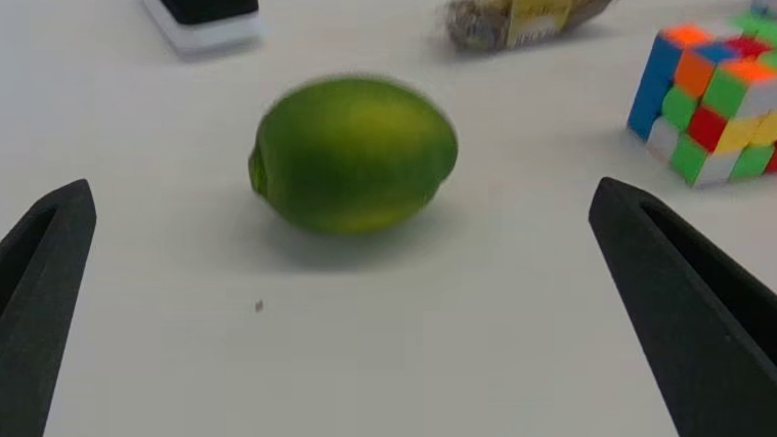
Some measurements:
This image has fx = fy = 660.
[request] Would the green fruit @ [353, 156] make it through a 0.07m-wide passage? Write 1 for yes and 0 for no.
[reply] 0
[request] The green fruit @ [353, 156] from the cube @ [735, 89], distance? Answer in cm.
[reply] 16.7cm
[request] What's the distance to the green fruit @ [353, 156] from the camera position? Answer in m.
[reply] 0.255m
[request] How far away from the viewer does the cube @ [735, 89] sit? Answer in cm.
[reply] 27.7cm
